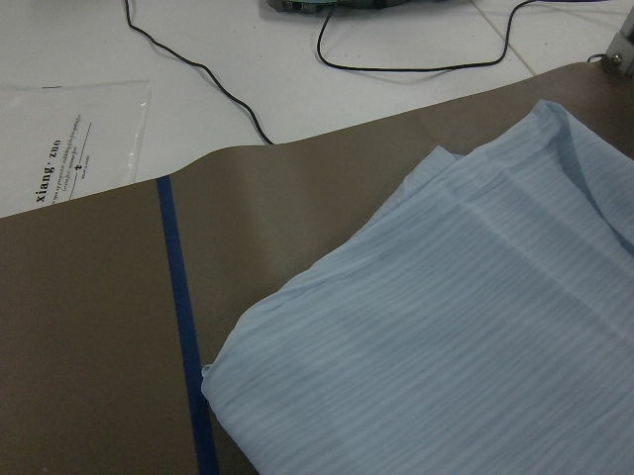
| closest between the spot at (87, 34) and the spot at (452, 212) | spot at (452, 212) |
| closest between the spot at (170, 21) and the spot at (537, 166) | spot at (537, 166) |
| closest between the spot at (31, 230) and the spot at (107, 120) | spot at (31, 230) |
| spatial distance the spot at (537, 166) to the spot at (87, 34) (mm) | 600 |
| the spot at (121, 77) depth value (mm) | 571 |
